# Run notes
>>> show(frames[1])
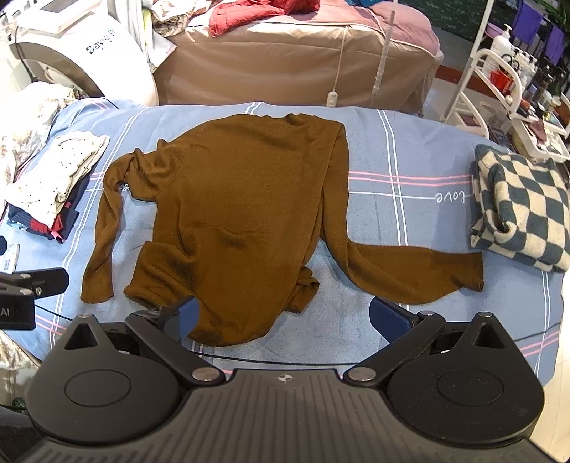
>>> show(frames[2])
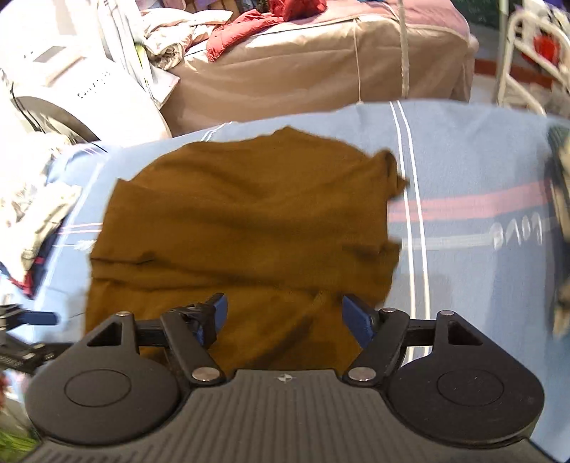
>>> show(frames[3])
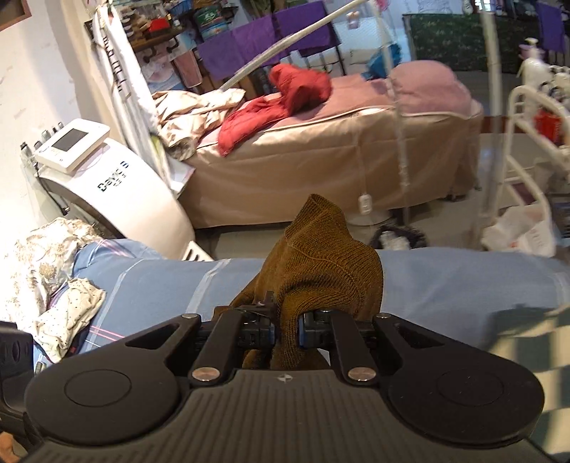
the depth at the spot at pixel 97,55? About 676 millimetres
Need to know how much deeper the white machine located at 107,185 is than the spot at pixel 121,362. About 784 millimetres
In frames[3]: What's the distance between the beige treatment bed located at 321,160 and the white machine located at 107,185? About 824 millimetres
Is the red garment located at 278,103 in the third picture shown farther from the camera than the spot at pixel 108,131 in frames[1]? Yes
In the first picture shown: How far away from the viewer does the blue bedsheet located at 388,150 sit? About 502 millimetres
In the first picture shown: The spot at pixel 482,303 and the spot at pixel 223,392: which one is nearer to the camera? The spot at pixel 223,392
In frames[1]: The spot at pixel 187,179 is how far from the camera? About 474 millimetres
